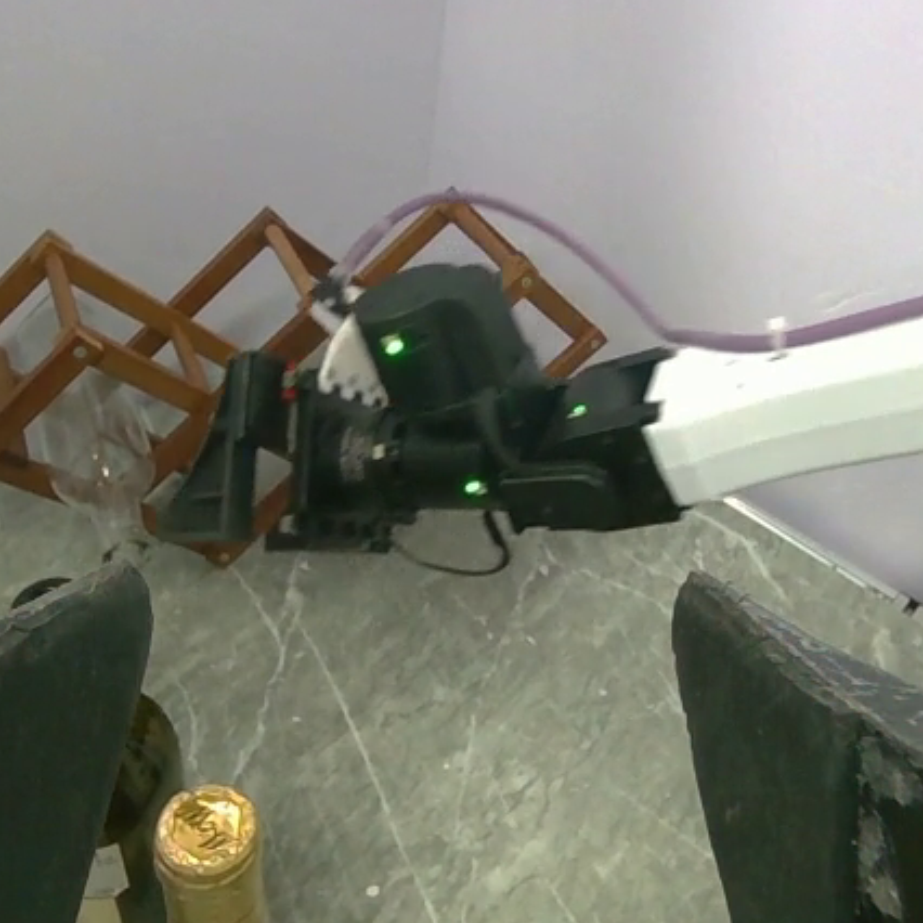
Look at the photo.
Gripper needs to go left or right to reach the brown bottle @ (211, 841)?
Left
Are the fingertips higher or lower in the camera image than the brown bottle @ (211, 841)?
Higher
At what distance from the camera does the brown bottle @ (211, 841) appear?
25.0cm
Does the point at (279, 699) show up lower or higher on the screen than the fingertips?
Lower
